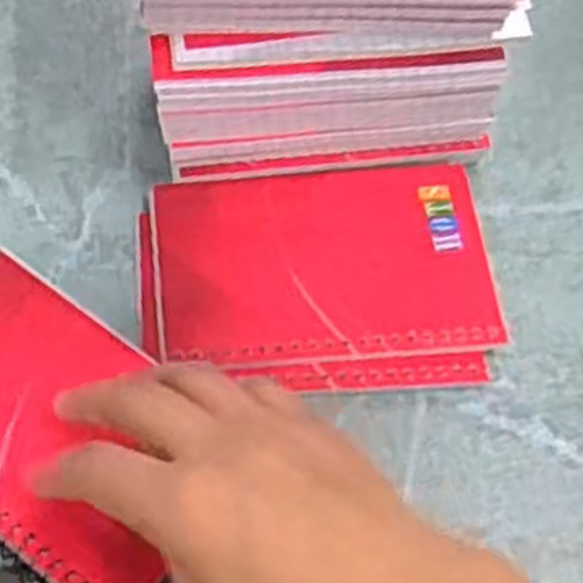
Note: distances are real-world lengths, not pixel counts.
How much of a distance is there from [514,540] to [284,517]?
0.129m

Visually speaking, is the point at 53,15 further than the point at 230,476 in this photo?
Yes

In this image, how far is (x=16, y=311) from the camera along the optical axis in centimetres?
39.8

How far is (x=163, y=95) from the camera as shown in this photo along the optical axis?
380 millimetres

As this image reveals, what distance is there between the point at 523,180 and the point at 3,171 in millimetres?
224

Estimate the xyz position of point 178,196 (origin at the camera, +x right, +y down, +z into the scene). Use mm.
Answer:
(-46, -39, 421)

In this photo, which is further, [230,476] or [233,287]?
[233,287]

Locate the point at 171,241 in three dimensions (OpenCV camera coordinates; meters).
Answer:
(-0.048, -0.020, 0.413)

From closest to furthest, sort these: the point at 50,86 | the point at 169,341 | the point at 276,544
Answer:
the point at 276,544 → the point at 169,341 → the point at 50,86

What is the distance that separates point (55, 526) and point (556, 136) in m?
0.269

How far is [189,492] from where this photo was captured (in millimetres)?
298

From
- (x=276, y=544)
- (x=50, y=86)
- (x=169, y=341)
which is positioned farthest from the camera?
(x=50, y=86)

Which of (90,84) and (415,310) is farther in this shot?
(90,84)

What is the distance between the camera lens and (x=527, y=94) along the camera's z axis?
0.470 m

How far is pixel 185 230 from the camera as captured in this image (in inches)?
16.32

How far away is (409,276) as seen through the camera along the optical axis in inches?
16.44

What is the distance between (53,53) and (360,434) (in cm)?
21.9

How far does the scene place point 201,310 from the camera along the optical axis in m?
0.402

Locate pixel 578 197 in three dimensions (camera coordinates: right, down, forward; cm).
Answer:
(12.1, -4.1, 45.3)

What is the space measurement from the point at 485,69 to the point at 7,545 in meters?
0.242

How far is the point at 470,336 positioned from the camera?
41.1 cm

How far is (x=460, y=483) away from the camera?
0.397 metres
